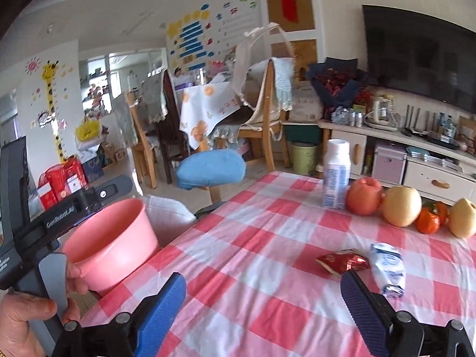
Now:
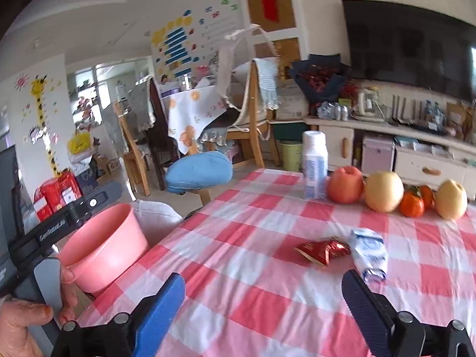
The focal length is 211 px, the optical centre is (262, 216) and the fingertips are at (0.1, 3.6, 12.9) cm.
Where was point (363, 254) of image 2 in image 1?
[383, 269]
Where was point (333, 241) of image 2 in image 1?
[355, 255]
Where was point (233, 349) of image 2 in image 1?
out of view
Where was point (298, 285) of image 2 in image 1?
[318, 298]
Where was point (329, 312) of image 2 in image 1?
[348, 326]
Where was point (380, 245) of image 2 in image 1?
[399, 260]
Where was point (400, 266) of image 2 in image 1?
[415, 283]
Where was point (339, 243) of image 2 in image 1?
[359, 256]
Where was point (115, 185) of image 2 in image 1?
[125, 178]
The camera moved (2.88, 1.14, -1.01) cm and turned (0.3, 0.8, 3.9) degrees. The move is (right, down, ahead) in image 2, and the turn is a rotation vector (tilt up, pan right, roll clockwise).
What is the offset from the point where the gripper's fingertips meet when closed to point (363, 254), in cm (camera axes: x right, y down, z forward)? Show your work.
In image 1: (383, 269)
Lens distortion: too large to triangulate
Depth by eye: about 25.1 cm
Right of the camera: about 13.2 cm
Down from the camera: about 5.0 cm
Offset = (right, down, depth) - fingertips = (13.2, 5.0, 25.1) - (0.1, 3.6, 12.9) = (13.1, 1.4, 12.2) cm
Between the fingers? no
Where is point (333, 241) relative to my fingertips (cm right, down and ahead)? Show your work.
In image 1: (355, 255)
Lens distortion: too large to triangulate
Depth by eye: about 27.2 cm
Right of the camera: about 9.6 cm
Down from the camera: about 3.5 cm
Offset = (right, down, depth) - fingertips = (9.6, 3.5, 27.2) - (0.1, 3.6, 12.9) = (9.5, -0.1, 14.3) cm
Between the fingers? no
